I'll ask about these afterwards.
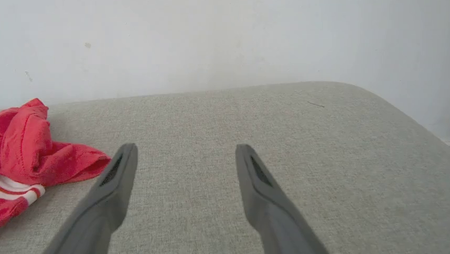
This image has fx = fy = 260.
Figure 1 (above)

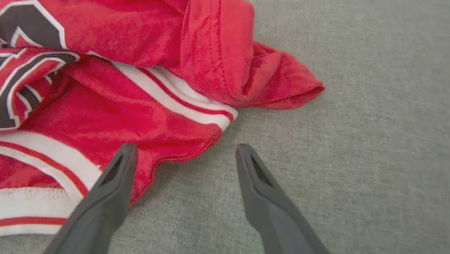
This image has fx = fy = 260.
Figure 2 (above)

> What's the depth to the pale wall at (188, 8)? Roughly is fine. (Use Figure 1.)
Relative to the camera, the pale wall at (188, 8) sits at a depth of 16 inches.
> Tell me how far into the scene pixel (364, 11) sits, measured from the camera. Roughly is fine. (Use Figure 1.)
In camera coordinates, pixel (364, 11) has a depth of 19 inches.
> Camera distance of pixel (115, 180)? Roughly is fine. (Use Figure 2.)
The estimated depth of pixel (115, 180) from the camera is 3 inches.
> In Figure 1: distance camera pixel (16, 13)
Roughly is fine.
Pixel (16, 13) has a depth from the camera of 14 inches.
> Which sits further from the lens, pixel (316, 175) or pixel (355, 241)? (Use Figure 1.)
Between pixel (316, 175) and pixel (355, 241), the one that lies farther from the camera is pixel (316, 175).
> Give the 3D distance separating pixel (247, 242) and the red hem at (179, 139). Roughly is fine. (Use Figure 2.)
Measured point to point, pixel (247, 242) and the red hem at (179, 139) are 2 inches apart.
